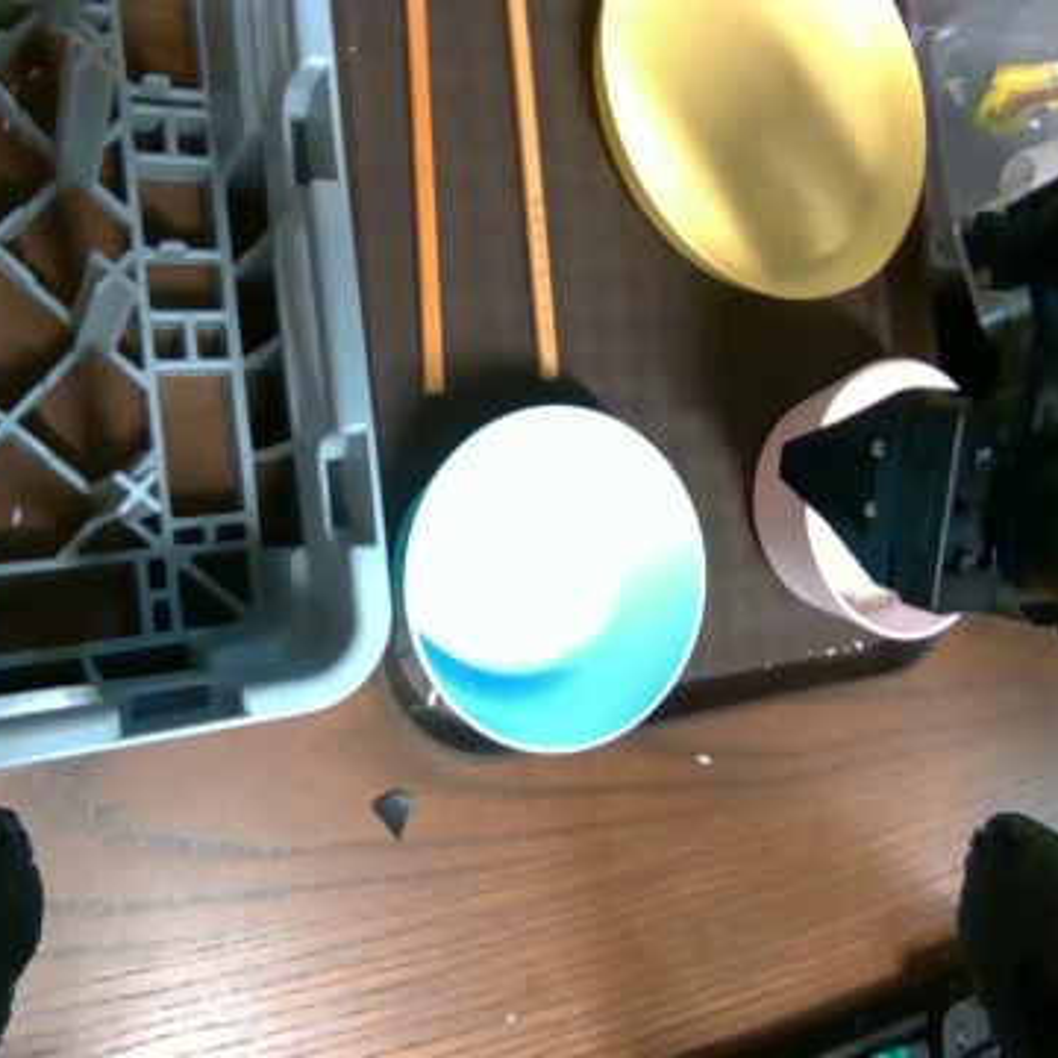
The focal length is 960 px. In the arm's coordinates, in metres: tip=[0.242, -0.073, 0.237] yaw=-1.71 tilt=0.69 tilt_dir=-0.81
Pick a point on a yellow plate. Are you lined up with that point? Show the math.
Yellow plate: at (756, 89)
Going straight down, the gripper lands at: (188, 698)
Gap right in the picture ~ 0.254 m
Gap up in the picture ~ 0.258 m
Picture right, in the arm's axes = (cos(yaw), sin(yaw)) = (cos(-1.71), sin(-1.71)) = (-0.139, -0.990)
Picture up, in the arm's axes = (-sin(yaw), cos(yaw)) = (0.990, -0.139)
Move = gap right * picture right + gap up * picture up = 0.254 * (-0.139, -0.990) + 0.258 * (0.990, -0.139) = (0.220, -0.287) m
Goal = tip + move = (0.242, -0.073) + (0.220, -0.287) = (0.462, -0.360) m
Distance to move = sqrt(0.220**2 + (-0.287)**2) = 0.362 m
Lined up (within 0.02 m)? 0.362 >= 0.02, so no
